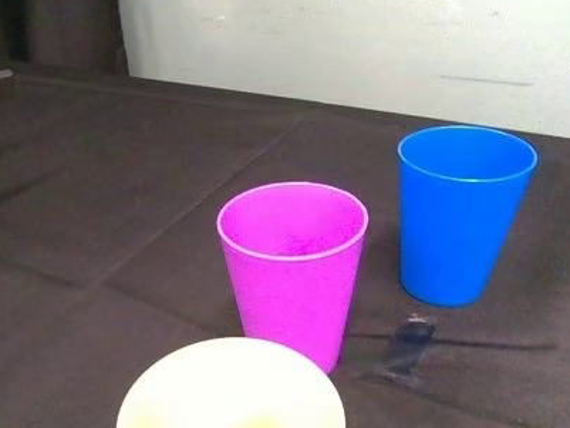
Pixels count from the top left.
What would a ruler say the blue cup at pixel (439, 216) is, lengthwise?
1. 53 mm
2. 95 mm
2.

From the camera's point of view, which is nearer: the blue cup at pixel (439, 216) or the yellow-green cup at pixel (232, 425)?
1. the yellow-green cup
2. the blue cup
1.

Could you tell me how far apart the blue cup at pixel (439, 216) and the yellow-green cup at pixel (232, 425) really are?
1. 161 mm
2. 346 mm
1.

